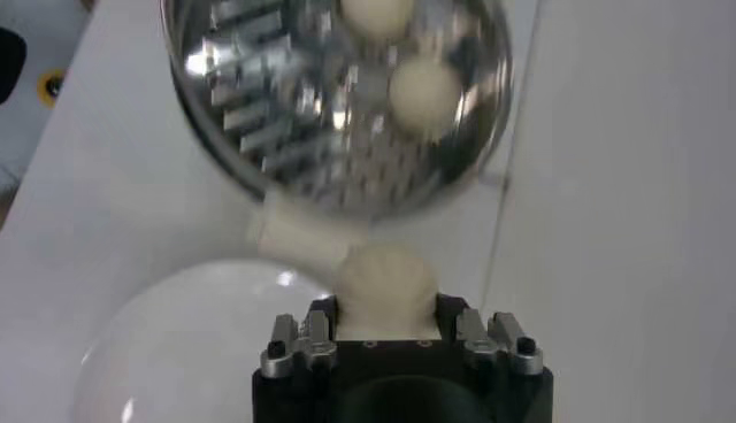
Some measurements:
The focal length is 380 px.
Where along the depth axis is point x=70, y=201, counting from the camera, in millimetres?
About 398 mm.
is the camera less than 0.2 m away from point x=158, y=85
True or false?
False.
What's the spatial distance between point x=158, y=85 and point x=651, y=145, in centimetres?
About 54.9 cm.
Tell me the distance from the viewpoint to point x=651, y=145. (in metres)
About 0.400 m.
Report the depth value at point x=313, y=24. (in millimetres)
About 356 mm.
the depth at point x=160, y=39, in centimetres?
About 44.4 cm.
